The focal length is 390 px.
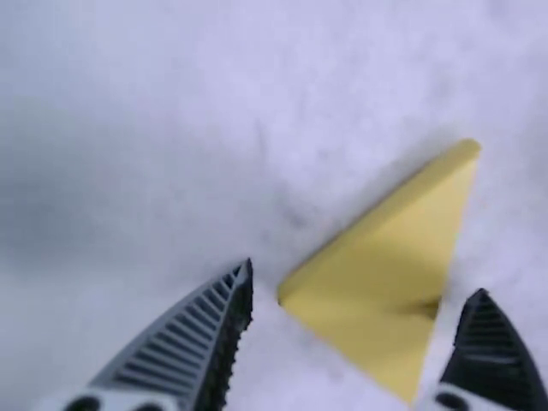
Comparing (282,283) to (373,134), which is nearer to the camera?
(373,134)

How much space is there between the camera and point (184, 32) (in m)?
0.091

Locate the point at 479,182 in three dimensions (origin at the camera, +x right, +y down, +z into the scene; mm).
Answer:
(61, -5, 112)

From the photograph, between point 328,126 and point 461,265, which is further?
point 461,265

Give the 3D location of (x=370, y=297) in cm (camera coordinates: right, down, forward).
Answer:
(3.4, 3.1, 12.5)

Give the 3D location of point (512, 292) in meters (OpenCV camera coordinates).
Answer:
(0.085, 0.032, 0.134)

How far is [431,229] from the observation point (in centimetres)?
11.2

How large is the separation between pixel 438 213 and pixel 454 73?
3.7 cm

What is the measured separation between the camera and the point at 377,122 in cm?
10.2

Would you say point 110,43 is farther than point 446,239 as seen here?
No

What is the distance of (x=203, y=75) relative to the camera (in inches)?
3.76

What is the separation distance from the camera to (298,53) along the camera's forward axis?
0.093m

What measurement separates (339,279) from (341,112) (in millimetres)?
52

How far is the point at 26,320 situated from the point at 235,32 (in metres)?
0.119

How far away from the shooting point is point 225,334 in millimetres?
102

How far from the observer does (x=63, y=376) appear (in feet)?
0.496

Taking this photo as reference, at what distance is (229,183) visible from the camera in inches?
4.29

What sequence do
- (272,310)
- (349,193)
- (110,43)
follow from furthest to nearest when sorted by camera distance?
(272,310) > (349,193) > (110,43)

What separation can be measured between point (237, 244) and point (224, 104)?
4.4cm

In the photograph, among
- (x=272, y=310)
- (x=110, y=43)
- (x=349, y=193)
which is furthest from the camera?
(x=272, y=310)

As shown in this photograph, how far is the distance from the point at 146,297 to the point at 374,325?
3.04 inches

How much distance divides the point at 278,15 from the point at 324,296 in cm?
8.2

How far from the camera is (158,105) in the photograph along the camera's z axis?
0.324 ft
